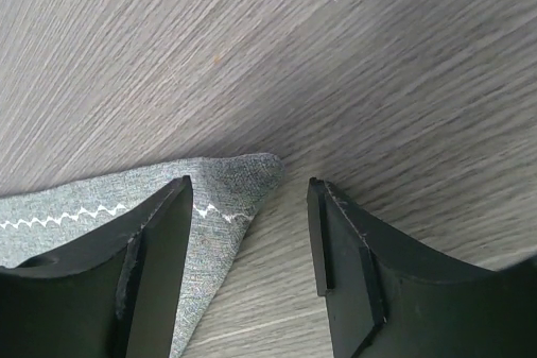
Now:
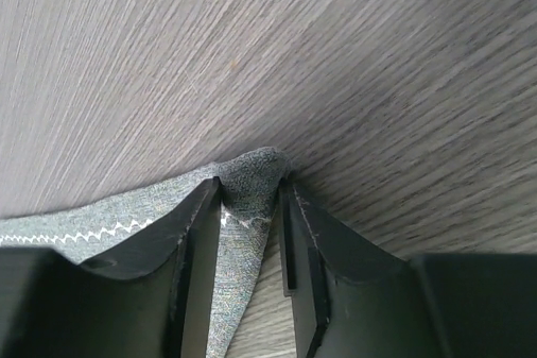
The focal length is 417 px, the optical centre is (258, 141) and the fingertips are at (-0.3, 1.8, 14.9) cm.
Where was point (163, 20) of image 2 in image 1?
[146, 10]
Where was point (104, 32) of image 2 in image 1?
[78, 16]
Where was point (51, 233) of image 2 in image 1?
[1, 218]
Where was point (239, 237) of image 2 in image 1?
[219, 229]
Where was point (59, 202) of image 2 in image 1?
[12, 186]
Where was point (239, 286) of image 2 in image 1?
[213, 274]
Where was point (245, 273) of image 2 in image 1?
[220, 263]
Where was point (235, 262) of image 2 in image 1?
[211, 252]
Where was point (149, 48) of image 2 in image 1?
[128, 36]
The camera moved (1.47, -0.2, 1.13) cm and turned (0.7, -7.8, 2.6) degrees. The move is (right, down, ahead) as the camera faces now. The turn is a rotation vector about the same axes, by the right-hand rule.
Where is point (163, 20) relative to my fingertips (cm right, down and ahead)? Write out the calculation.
In image 1: (146, 10)
Lens distortion: small
Without the rotation = (146, 10) rotated by (-0.7, 7.8, -2.6) degrees = (200, 23)
Disparity in x = 200 - 163 = 37 px
Pixels from centre = 200 - 258 = -58 px
Depth = (focal length * move right - pixels from centre * move ahead) / disparity = (417 * 1.47 - (-58) * 1.13) / 37 = (612.99 - (-65.54)) / 37 = 678.53 / 37 = 18.3 cm
Right of the camera = (x - centre x) * depth / focal length = (163 - 258) * 18.3 / 417 = -4.2 cm
Down from the camera = (y - centre y) * depth / focal length = (20 - 141) * 18.3 / 417 = -5.3 cm
From the fingertips = (right, down, depth) - fingertips = (-4.2, -5.3, 18.3) - (-0.3, 1.8, 14.9) = (-3.9, -7.1, 3.4) cm
Would the fingertips close on that exact spot? no
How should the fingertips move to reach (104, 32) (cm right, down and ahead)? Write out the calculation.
In image 1: (78, 16)
Lens distortion: small
Without the rotation = (78, 16) rotated by (-0.7, 7.8, -2.6) degrees = (137, 34)
Disparity in x = 137 - 104 = 33 px
Pixels from centre = 137 - 258 = -121 px
Depth = (focal length * move right - pixels from centre * move ahead) / disparity = (417 * 1.47 - (-121) * 1.13) / 33 = (612.99 - (-136.73)) / 33 = 749.72 / 33 = 22.7 cm
Right of the camera = (x - centre x) * depth / focal length = (104 - 258) * 22.7 / 417 = -8.4 cm
Down from the camera = (y - centre y) * depth / focal length = (32 - 141) * 22.7 / 417 = -5.9 cm
From the fingertips = (right, down, depth) - fingertips = (-8.4, -5.9, 22.7) - (-0.3, 1.8, 14.9) = (-8.1, -7.7, 7.8) cm
Would the fingertips close on that exact spot? no
